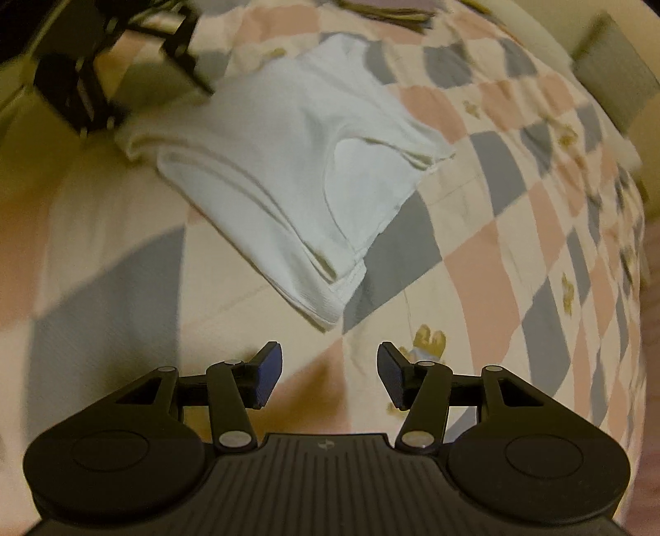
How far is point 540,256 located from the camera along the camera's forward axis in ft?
1.27

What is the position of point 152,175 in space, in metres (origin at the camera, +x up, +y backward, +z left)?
(0.078, -0.187, 0.132)

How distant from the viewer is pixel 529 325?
0.32 meters

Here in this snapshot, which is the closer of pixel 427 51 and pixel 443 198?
pixel 443 198

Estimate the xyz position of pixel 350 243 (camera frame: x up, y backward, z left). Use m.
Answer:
(0.030, -0.243, -0.016)

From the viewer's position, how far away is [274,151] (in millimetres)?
228

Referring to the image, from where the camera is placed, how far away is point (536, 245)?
0.39m

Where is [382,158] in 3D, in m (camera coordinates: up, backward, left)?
(0.131, -0.302, -0.055)

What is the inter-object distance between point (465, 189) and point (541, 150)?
0.42 metres

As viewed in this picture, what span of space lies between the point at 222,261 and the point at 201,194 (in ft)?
0.16

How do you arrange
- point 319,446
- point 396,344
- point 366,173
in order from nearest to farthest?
point 319,446 < point 396,344 < point 366,173

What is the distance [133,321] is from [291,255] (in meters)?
0.12

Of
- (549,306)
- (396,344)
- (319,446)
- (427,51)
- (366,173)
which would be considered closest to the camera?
(319,446)

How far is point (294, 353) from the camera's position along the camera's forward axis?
20.5 centimetres

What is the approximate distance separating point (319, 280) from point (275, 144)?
11.9 centimetres

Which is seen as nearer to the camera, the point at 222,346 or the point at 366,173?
the point at 222,346

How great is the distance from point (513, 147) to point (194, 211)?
1.852 ft

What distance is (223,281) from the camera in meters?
0.20

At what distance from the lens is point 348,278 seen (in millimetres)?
233

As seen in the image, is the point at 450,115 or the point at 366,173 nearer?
the point at 366,173

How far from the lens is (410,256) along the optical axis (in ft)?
0.91

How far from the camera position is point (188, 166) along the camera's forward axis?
0.642ft

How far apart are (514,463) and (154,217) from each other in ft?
0.72
